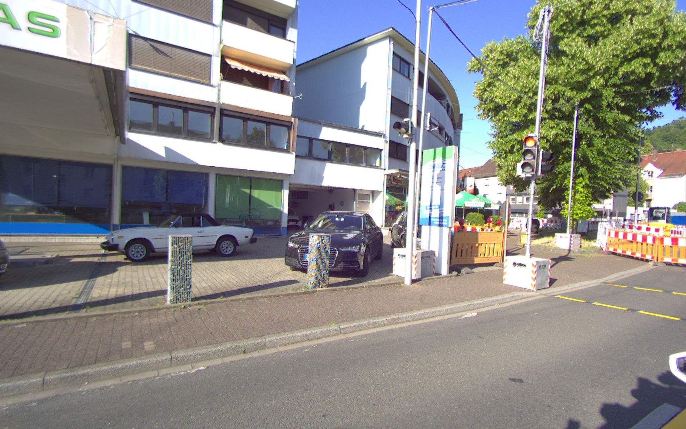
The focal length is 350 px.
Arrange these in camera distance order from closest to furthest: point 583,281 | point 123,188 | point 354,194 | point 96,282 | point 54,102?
point 96,282 < point 583,281 < point 54,102 < point 123,188 < point 354,194

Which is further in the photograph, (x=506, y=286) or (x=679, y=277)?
(x=679, y=277)

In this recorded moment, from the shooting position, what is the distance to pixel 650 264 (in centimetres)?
1211

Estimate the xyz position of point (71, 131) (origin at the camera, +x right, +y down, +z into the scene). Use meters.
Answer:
(-10.11, -3.03, 13.00)

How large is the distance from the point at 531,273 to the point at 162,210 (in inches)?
571

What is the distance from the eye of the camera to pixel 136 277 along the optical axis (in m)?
6.99

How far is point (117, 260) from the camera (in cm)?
906

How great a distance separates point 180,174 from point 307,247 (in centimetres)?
1151

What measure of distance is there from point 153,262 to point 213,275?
2.58 m

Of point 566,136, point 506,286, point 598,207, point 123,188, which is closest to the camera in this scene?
point 506,286

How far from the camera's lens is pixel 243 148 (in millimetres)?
16292

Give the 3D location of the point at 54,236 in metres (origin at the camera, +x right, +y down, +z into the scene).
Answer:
(-10.65, 0.69, 12.89)

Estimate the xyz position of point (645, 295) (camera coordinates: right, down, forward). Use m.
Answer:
(6.10, 1.53, 7.16)

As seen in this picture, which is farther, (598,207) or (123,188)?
(598,207)

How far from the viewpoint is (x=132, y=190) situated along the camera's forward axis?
14.7 m

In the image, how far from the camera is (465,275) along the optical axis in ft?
27.4

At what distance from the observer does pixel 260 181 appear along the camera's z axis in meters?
17.6

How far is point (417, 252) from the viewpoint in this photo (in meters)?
8.01

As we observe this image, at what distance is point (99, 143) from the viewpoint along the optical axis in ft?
44.1

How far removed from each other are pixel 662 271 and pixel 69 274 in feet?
50.6

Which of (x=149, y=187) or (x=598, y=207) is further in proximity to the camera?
(x=598, y=207)

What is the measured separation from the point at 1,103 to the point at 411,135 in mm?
11276

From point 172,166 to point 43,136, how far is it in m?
4.35
